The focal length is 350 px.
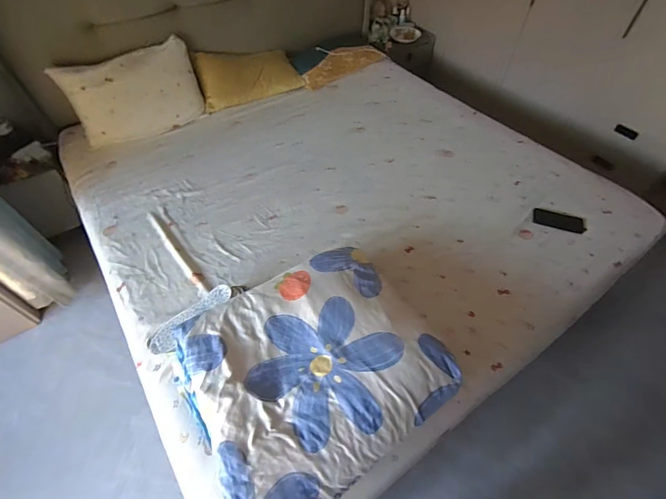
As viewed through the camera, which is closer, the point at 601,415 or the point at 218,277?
the point at 218,277

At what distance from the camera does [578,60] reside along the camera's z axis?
1665 millimetres

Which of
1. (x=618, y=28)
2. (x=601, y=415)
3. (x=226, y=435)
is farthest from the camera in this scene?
(x=618, y=28)

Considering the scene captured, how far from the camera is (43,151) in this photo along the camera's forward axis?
152.8 centimetres

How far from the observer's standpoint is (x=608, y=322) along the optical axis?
53.63 inches

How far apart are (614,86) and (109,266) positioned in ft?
7.16

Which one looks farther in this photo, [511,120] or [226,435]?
[511,120]

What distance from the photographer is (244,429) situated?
0.69 m

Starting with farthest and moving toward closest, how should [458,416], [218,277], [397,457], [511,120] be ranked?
[511,120] → [218,277] → [458,416] → [397,457]

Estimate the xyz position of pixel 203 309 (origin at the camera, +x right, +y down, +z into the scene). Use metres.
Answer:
(-0.359, 0.165, 0.979)

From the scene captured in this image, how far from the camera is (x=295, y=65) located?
1.79 meters

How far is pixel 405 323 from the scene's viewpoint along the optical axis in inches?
32.58

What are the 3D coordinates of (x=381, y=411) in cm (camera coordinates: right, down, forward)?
(9.9, 33.0, 72.2)

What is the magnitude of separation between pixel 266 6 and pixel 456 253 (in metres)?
1.45

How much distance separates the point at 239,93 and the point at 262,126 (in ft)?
0.78

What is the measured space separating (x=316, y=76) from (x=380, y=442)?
167.1 centimetres

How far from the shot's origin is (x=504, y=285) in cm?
107.6

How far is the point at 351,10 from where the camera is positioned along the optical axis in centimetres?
193.5

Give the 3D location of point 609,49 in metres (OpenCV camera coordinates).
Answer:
(1.209, -0.874, 1.546)

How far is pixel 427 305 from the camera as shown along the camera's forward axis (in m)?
1.06

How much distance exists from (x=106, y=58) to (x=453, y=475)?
2.03 metres

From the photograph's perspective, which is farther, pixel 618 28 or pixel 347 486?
pixel 618 28

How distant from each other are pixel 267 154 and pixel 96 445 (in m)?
1.26
